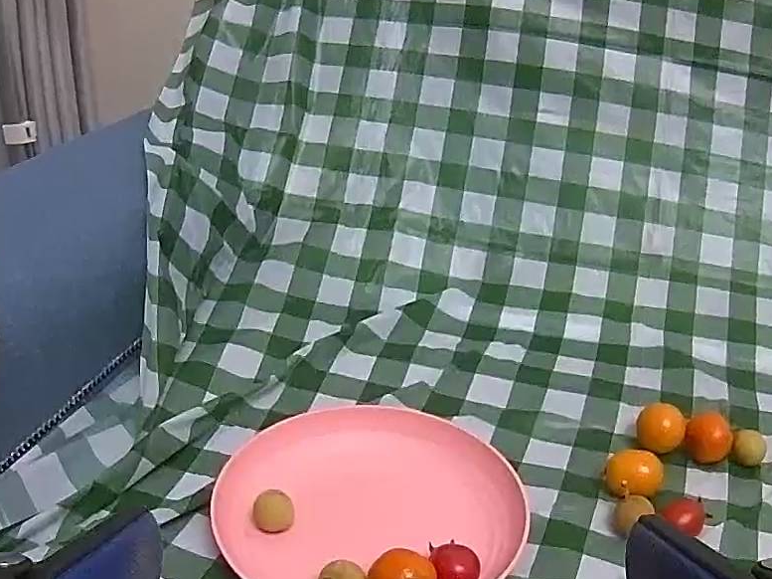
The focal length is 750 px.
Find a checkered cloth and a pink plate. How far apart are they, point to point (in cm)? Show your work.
Checkered cloth: pixel (701, 175), depth: about 69.1 cm
Pink plate: pixel (393, 464), depth: about 51.0 cm
Gap in the image plane: about 39.7 cm
Depth gap = 69.1 - 51.0 = 18.1 cm
Distance = sqrt(gap in the image plane^2 + depth gap^2) = sqrt(39.7^2 + 18.1^2) = 43.6 cm
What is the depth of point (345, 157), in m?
0.74
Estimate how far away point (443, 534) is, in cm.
45.4
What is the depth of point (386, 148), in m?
0.74
